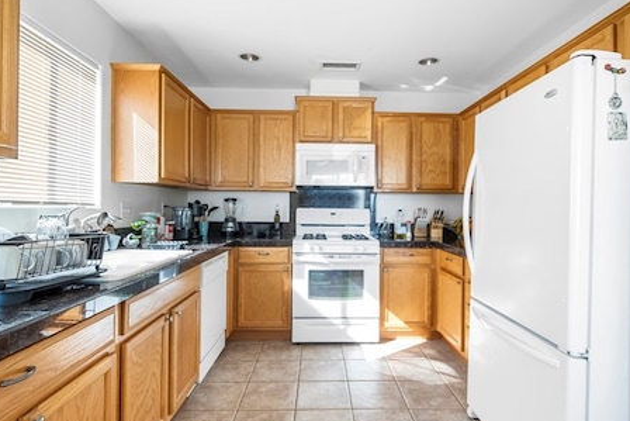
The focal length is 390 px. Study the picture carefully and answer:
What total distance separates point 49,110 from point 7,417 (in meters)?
1.68

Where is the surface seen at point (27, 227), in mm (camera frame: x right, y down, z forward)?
(-1362, 86, 1898)

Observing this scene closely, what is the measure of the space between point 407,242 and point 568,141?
2.19m

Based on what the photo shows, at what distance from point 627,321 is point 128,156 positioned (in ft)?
8.94

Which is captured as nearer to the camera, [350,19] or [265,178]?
[350,19]

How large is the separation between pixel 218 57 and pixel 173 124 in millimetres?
743

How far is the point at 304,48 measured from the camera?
3036 millimetres

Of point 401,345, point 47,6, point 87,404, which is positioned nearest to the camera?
point 87,404

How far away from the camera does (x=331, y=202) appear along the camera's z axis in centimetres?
398

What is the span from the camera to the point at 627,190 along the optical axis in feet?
4.17

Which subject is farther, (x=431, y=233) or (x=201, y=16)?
(x=431, y=233)

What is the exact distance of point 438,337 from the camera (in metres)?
3.48

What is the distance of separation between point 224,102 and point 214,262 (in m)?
2.02

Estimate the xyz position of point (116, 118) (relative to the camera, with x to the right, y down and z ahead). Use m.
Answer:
(-1.28, -0.58, 2.61)

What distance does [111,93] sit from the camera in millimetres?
2601

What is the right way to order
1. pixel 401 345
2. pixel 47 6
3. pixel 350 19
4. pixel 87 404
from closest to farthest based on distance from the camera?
1. pixel 87 404
2. pixel 47 6
3. pixel 350 19
4. pixel 401 345

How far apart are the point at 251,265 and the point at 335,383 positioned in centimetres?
131

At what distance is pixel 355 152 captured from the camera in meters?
3.67

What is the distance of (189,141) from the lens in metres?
3.18

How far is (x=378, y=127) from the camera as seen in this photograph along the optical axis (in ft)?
12.7

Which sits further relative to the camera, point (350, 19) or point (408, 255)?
point (408, 255)

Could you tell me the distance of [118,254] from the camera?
2.28 meters

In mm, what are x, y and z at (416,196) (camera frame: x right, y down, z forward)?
(1085, -140, 4095)
